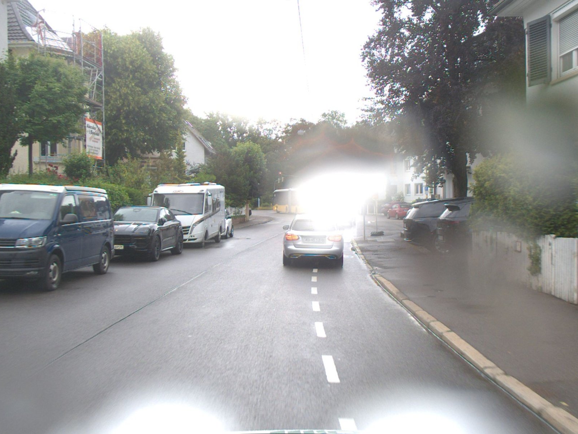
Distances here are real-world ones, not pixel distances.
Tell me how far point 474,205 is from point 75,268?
9465 mm

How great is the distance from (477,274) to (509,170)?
2.79 metres

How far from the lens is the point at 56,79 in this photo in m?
19.7

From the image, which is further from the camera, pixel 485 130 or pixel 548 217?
pixel 485 130

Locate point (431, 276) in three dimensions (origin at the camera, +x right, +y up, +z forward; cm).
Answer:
(326, -129, 1331)

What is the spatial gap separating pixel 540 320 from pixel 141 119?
3707 cm

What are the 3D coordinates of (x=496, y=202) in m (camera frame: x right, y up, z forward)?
(4.59, 0.31, 12.94)

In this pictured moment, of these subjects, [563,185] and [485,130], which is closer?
[563,185]

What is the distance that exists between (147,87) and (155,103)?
1.26 metres

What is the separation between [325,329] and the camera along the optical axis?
7896 mm

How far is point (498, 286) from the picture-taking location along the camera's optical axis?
37.2 ft

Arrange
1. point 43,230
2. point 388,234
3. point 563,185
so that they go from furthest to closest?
1. point 388,234
2. point 43,230
3. point 563,185

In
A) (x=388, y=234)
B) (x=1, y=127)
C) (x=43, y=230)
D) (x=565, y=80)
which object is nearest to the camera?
(x=43, y=230)

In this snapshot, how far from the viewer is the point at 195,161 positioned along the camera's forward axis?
2452 inches

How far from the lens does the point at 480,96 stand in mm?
22060

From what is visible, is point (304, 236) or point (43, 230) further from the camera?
point (304, 236)

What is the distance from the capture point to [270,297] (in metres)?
10.8

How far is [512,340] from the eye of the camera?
677 centimetres

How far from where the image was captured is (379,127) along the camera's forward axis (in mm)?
21606

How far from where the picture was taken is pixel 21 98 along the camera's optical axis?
19.7m

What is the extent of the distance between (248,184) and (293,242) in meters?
38.3

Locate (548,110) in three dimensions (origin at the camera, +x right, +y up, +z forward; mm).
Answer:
(6244, 2432, 14039)

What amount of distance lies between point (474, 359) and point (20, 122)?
57.4 ft
